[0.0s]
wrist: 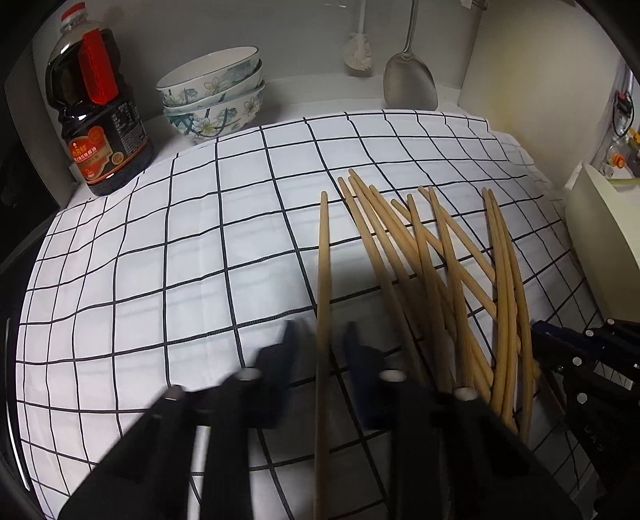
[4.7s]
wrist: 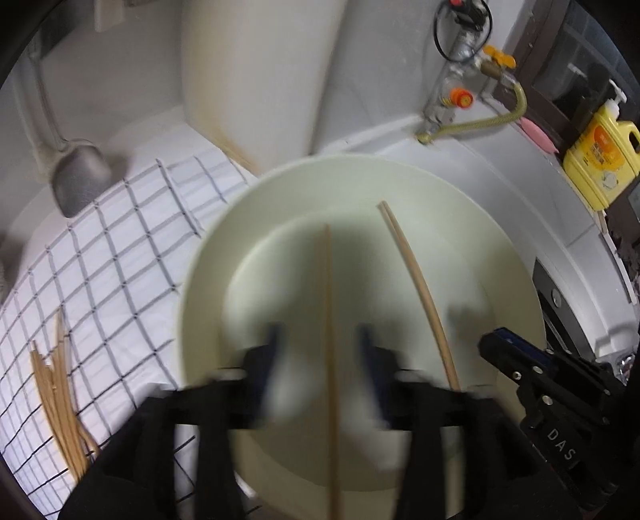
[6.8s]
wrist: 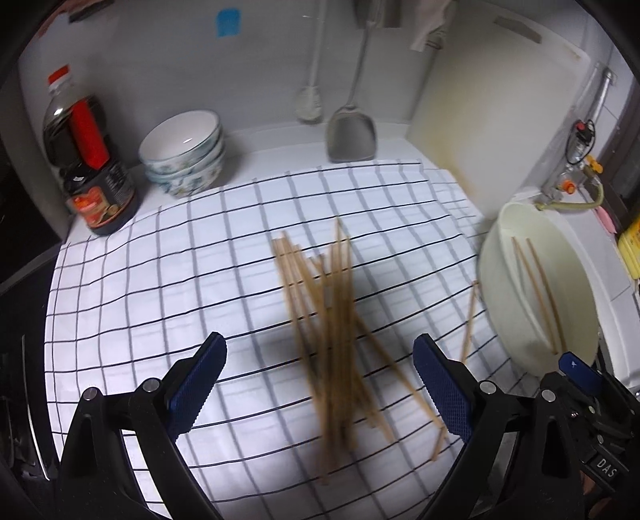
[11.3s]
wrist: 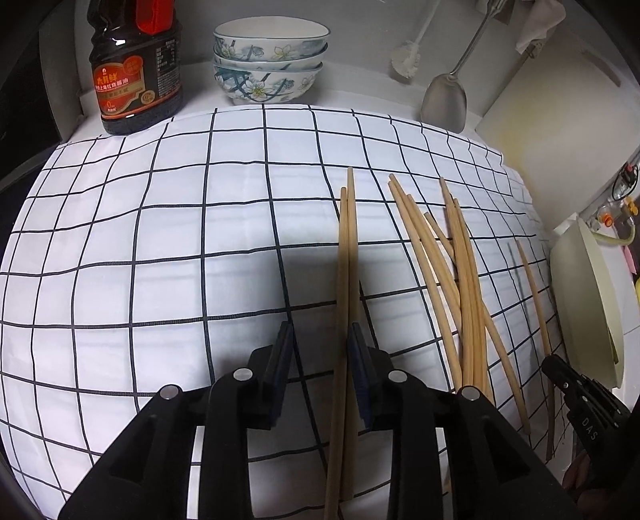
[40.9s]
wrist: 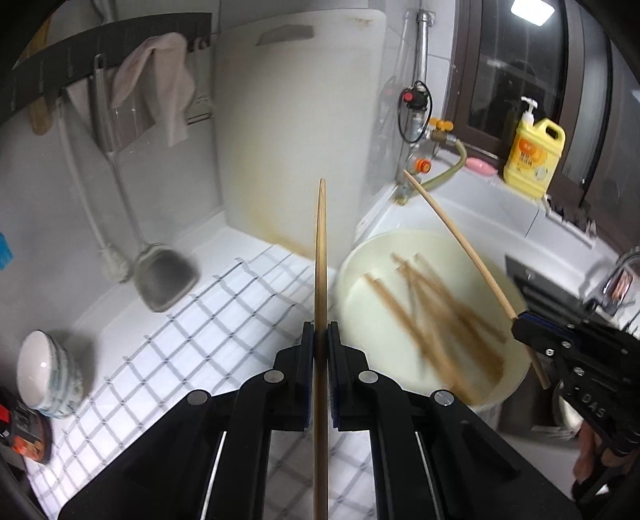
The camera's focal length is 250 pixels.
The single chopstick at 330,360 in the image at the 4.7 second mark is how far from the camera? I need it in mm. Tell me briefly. Somewhere near 173 mm.
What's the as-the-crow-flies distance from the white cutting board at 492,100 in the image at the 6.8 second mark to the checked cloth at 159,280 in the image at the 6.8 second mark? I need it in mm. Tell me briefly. Somewhere around 570 mm.
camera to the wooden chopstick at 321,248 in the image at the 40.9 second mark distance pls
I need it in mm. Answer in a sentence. That's 163 mm.
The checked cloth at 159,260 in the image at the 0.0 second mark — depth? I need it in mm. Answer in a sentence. That's 152 mm.
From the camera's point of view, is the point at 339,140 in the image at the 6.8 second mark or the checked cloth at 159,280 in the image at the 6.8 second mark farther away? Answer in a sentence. It would be the point at 339,140 in the image at the 6.8 second mark.
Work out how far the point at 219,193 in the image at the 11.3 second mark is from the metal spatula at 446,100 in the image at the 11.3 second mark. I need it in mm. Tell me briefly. Around 323 mm, point to point.
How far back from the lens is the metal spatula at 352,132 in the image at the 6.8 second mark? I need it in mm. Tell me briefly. Close to 343 mm.
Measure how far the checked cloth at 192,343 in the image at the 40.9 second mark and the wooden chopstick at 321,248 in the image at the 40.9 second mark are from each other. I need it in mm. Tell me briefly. 248 mm
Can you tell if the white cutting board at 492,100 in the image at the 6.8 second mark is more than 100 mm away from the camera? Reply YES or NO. YES
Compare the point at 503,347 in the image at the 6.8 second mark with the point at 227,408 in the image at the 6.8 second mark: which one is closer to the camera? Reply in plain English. Going with the point at 227,408 in the image at the 6.8 second mark.
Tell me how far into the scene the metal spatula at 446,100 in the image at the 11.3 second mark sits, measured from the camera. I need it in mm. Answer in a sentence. The metal spatula at 446,100 in the image at the 11.3 second mark sits about 252 mm away.
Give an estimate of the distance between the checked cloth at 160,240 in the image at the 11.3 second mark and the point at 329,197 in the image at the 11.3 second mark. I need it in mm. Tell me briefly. Estimated: 125 mm.
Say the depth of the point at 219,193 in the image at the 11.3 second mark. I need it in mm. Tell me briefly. Around 158 mm.
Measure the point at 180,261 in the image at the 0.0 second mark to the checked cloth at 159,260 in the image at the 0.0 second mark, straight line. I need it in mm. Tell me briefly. About 19 mm.
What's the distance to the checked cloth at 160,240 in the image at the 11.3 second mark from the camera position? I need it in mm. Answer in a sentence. The depth is 132 mm.
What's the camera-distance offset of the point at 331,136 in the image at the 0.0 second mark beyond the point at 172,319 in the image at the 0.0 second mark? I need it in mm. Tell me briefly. About 91 mm further away.
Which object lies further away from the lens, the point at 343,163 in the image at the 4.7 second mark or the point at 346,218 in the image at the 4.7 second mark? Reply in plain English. Looks like the point at 346,218 in the image at the 4.7 second mark.
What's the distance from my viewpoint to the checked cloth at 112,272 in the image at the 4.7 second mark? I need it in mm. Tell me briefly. Approximately 189 mm.
